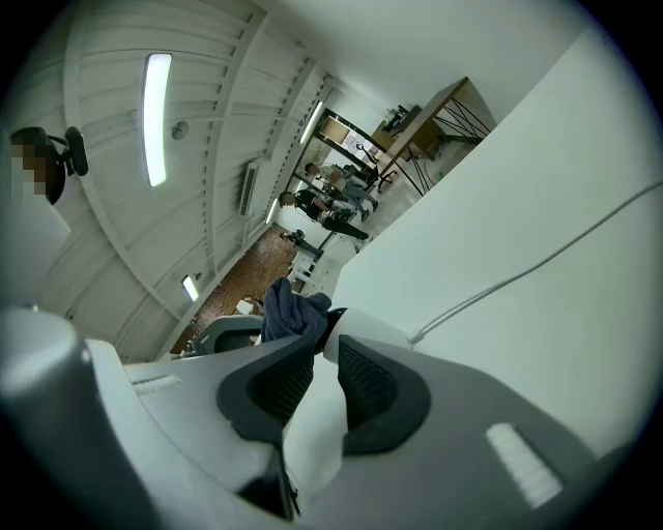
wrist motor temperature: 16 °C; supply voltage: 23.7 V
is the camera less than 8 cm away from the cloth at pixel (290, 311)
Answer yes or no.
No.

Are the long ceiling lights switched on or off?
switched on

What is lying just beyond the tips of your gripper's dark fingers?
a bunched dark blue cloth

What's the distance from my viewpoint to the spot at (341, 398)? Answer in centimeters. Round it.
Depth: 22 cm.

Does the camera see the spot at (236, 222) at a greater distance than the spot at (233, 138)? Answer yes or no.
Yes.

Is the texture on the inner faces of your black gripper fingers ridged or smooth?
ridged

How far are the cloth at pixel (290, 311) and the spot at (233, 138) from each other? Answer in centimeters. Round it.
Best guess: 335 cm.

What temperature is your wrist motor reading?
16 °C

